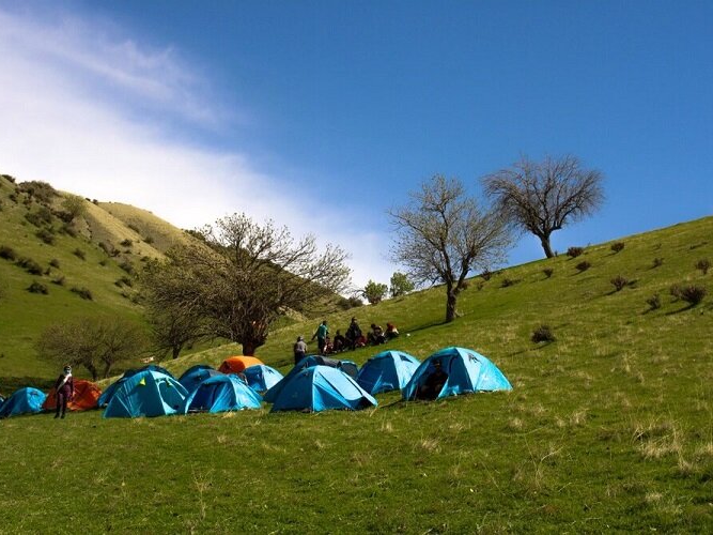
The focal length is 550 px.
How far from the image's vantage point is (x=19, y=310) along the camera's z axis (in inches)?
3060

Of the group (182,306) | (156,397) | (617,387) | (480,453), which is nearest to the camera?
(480,453)

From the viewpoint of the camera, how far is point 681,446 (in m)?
10.9

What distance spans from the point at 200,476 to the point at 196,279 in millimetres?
27464

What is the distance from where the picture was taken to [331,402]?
66.0ft

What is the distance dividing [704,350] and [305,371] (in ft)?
51.7

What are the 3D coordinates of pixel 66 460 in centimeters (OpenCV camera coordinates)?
(-824, 549, 1578)

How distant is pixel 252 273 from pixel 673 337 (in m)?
26.6

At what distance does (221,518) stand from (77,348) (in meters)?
60.9

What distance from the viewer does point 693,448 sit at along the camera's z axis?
10.8m

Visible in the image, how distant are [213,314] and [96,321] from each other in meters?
38.3

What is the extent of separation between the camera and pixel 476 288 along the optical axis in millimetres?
58515

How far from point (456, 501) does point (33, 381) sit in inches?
2500

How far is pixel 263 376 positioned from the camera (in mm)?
29450

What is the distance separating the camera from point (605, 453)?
1145 cm

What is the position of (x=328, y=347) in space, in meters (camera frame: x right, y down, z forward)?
(-1.98, 5.70, 39.46)

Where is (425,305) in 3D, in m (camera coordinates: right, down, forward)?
(6.96, 3.81, 55.22)

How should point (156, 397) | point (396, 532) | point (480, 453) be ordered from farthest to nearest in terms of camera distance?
point (156, 397) > point (480, 453) > point (396, 532)

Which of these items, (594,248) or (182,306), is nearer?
(182,306)

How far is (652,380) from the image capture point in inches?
722

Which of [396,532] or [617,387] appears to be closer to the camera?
[396,532]

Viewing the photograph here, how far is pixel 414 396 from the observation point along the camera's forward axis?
20200mm

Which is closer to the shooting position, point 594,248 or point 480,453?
point 480,453
